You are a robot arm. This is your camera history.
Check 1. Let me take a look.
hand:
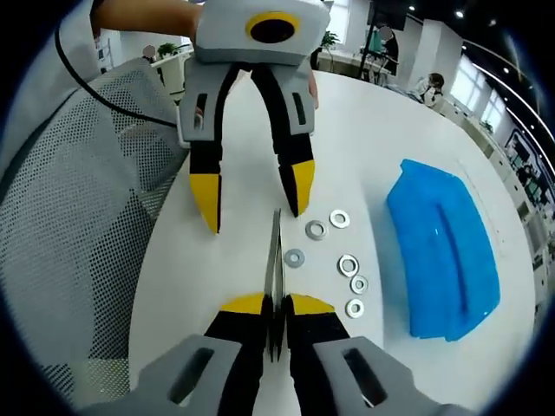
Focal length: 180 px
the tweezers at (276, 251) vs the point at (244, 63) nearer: The point at (244, 63)
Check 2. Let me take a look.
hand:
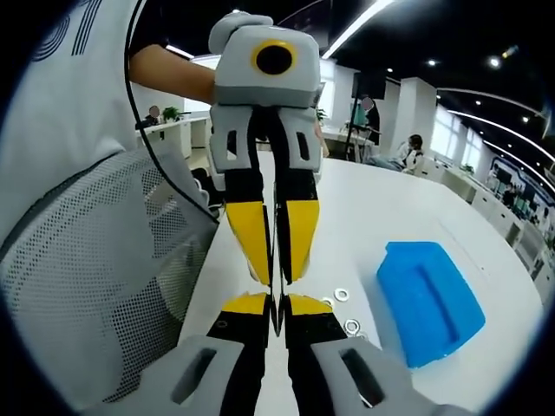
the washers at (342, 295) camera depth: 19.8 centimeters
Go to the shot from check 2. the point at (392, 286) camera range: 18.4 centimeters
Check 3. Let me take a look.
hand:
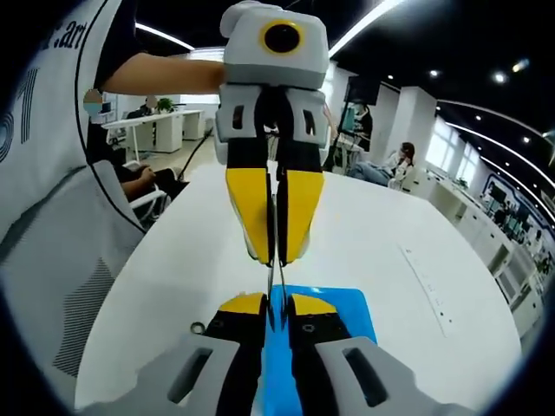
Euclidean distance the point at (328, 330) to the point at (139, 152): 394.9 centimeters
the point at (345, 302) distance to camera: 21.5 centimeters
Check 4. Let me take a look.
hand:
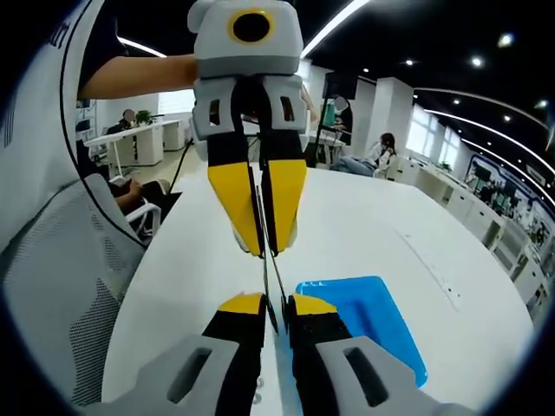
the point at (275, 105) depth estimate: 10.6 centimeters
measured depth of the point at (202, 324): 17.7 centimeters
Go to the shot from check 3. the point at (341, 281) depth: 28.7 centimeters
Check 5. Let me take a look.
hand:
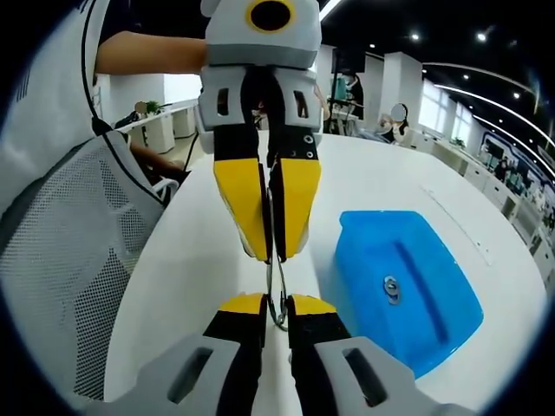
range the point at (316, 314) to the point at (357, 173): 39.1 centimeters
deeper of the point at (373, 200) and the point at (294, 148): The point at (373, 200)
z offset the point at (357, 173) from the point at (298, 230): 31.8 centimeters
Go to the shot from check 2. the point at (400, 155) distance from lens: 195.0 centimeters
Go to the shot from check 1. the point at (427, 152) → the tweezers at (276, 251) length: 36.1 centimeters
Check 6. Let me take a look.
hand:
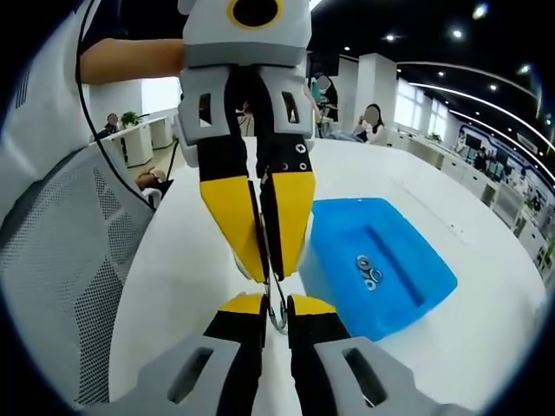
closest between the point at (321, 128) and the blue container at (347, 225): The blue container at (347, 225)
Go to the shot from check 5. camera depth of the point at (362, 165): 45.5 centimeters
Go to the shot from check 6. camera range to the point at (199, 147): 7.5 centimeters
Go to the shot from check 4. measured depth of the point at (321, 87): 355.5 centimeters
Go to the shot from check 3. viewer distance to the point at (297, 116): 11.2 centimeters
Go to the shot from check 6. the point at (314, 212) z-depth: 21.3 centimeters
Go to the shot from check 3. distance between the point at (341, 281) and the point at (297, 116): 27.0 centimeters
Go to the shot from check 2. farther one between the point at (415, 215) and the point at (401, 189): The point at (401, 189)
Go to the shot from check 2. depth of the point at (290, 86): 10.9 centimeters
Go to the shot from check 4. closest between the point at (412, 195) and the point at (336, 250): The point at (336, 250)
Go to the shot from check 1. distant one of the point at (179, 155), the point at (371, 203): The point at (179, 155)
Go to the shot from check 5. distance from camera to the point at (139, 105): 234.8 centimeters
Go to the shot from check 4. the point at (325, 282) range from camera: 20.1 centimeters
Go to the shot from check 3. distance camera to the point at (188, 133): 345.8 centimeters
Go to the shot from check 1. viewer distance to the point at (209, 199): 12.4 centimeters
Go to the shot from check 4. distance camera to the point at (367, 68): 291.2 centimeters
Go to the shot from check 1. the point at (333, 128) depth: 26.3 centimeters
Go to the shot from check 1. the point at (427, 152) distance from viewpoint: 26.8 centimeters
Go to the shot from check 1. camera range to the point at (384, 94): 48.8 centimeters
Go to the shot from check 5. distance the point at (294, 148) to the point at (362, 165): 43.7 centimeters
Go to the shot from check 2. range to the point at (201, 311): 16.1 centimeters
